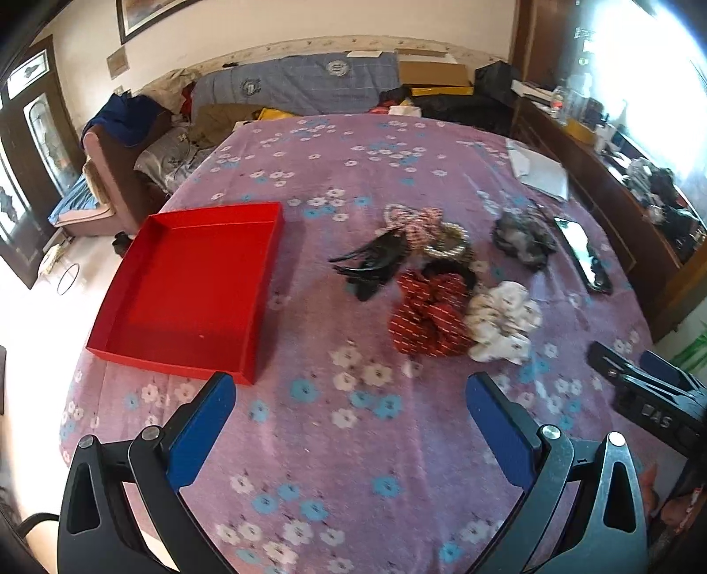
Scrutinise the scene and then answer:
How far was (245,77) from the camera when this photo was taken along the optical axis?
122.5 cm

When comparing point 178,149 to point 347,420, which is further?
point 178,149

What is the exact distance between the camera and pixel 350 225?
1.181ft

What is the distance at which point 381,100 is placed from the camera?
3.946ft

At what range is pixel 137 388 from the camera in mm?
222

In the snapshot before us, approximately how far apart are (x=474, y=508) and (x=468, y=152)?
617 millimetres

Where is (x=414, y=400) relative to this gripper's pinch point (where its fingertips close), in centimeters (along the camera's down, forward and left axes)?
(6.1, 9.8, -5.7)

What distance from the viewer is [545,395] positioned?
0.723 feet

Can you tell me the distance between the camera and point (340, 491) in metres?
0.182

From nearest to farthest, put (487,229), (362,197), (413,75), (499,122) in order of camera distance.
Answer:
1. (487,229)
2. (362,197)
3. (413,75)
4. (499,122)

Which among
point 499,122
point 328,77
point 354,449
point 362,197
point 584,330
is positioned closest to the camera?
point 354,449

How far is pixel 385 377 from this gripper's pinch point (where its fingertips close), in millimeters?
123

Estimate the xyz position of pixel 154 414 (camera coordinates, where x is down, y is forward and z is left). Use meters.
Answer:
(0.125, 0.208, 0.206)

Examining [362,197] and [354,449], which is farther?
[362,197]

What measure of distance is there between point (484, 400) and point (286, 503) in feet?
0.620

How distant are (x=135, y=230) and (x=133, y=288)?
5.686 ft

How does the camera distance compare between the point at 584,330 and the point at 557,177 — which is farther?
the point at 557,177

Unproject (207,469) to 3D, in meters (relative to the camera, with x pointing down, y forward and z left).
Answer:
(0.159, 0.183, 0.131)

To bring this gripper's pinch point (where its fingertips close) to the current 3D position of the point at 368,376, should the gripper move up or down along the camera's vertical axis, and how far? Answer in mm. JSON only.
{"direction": "down", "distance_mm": 40}

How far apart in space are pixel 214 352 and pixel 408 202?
334 millimetres

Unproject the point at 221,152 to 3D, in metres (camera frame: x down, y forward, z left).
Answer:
(-0.334, 0.519, 0.304)

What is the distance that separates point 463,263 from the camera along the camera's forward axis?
12.38 inches

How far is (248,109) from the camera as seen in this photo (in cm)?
130.3

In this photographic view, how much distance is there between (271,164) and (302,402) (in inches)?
17.34

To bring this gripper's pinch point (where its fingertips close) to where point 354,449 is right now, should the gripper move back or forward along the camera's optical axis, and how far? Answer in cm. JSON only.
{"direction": "forward", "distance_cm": 7.4}

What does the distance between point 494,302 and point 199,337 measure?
31.8 centimetres

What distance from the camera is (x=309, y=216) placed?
1.219ft
